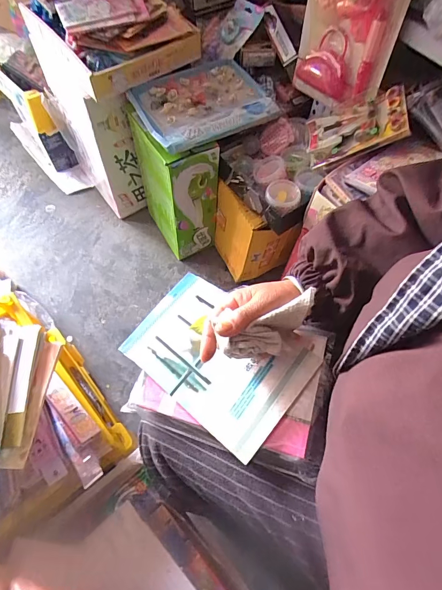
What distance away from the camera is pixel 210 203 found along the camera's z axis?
814 millimetres

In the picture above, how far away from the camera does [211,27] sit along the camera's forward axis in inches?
33.80

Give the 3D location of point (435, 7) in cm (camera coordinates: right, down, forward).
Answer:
(30.8, -41.4, 50.1)

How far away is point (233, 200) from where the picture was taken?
764 millimetres

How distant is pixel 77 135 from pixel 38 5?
0.265 meters

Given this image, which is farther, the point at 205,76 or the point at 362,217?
the point at 205,76

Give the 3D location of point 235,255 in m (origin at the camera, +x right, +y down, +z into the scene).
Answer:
(0.037, -0.101, 0.878)

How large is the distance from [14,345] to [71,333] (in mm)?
471

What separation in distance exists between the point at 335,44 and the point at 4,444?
0.812 meters

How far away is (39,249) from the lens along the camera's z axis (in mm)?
950

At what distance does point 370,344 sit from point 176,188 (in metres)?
0.596

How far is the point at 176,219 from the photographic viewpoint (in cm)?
80.5

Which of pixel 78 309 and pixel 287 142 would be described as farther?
pixel 78 309

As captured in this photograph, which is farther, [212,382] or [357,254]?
[212,382]

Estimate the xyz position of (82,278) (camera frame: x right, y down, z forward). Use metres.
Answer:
(-0.372, -0.045, 0.932)

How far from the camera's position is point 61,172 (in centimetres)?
105.0

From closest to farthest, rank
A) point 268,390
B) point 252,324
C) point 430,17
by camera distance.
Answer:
1. point 252,324
2. point 268,390
3. point 430,17

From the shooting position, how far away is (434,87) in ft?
1.910

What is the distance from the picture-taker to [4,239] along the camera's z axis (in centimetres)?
93.3

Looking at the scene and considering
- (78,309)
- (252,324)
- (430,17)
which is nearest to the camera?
(252,324)

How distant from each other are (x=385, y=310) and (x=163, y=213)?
2.491 feet

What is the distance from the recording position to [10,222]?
0.970m

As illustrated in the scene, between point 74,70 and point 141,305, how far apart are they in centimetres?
52.7
